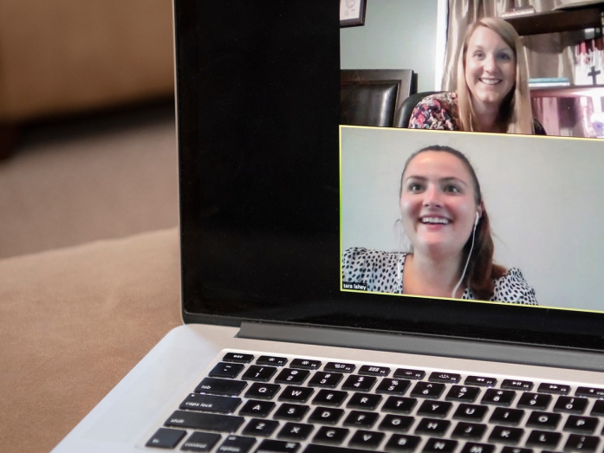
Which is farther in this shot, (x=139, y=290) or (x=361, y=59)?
(x=139, y=290)

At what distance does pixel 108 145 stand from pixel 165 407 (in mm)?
1445

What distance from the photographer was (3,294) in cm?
61

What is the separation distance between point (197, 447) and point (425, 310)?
0.14m

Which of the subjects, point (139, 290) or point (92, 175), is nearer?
point (139, 290)

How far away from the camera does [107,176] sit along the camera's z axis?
1.71m

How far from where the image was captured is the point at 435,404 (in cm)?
42

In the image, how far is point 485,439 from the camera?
39cm

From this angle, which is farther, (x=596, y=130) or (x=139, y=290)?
(x=139, y=290)

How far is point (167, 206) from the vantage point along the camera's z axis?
156 cm

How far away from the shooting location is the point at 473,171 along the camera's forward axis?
0.47 metres

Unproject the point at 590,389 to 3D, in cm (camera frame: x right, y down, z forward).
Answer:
(13, 8, 42)

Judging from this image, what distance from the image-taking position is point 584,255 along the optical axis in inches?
17.9

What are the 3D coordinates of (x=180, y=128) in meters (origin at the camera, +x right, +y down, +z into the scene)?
(-0.07, -0.05, 0.52)

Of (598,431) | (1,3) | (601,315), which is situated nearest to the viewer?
(598,431)

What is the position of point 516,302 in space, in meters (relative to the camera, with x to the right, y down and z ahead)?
(0.11, 0.04, 0.47)

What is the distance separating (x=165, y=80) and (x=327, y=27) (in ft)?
4.53

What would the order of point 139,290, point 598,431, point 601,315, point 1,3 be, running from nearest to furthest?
point 598,431 → point 601,315 → point 139,290 → point 1,3

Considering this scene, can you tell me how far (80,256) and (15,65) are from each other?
44.4 inches

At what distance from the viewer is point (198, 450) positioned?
41 centimetres

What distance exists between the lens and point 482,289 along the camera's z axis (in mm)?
476

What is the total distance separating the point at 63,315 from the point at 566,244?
0.31 m

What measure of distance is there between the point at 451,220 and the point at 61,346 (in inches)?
9.3
